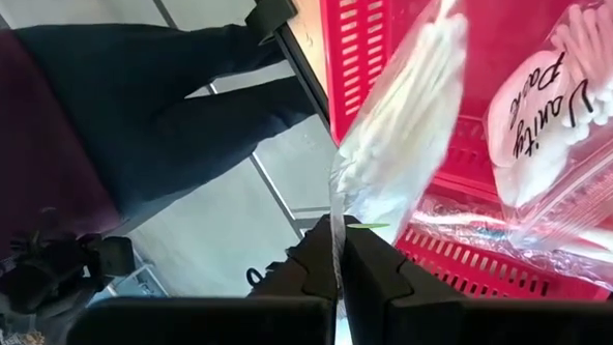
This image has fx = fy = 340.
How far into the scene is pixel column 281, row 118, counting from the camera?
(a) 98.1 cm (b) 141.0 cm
a
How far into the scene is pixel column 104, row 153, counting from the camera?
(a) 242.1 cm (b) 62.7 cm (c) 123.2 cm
b
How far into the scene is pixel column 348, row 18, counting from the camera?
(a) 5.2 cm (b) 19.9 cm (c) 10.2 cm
b
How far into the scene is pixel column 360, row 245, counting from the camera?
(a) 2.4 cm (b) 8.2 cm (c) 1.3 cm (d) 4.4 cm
b
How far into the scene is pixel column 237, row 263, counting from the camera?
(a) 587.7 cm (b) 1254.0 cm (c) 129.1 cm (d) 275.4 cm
d
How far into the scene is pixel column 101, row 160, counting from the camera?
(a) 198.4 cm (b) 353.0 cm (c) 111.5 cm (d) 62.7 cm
d
